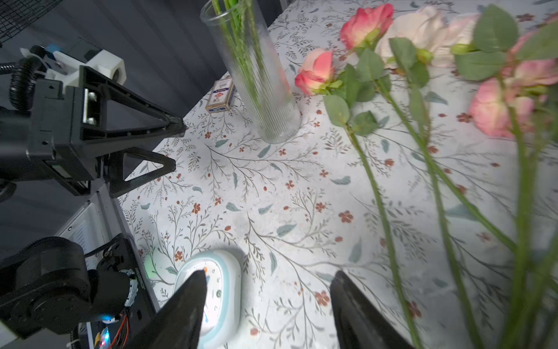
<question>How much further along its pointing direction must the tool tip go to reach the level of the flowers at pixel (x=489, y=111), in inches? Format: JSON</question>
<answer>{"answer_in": 6.6}</answer>
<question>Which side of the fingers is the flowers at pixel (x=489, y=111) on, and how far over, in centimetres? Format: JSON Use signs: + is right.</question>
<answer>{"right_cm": 25.9}</answer>
